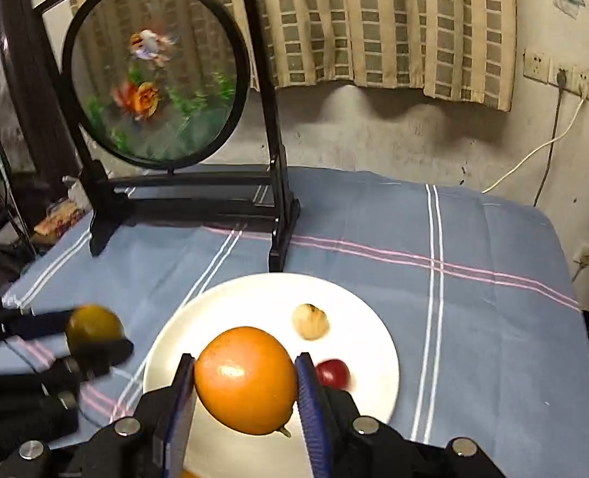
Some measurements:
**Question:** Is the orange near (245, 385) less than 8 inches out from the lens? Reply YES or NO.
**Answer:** YES.

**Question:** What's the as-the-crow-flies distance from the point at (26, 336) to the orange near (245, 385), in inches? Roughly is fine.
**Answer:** I'd say 6 inches.

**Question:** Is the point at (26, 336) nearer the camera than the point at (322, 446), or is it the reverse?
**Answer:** the point at (322, 446)

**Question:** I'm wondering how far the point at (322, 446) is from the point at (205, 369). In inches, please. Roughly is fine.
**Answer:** I'd say 2 inches.

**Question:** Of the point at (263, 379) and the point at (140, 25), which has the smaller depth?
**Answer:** Going with the point at (263, 379).

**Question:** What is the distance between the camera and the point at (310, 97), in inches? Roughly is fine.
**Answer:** The depth is 40 inches.

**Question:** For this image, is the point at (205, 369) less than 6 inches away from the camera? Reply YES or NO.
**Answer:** YES.

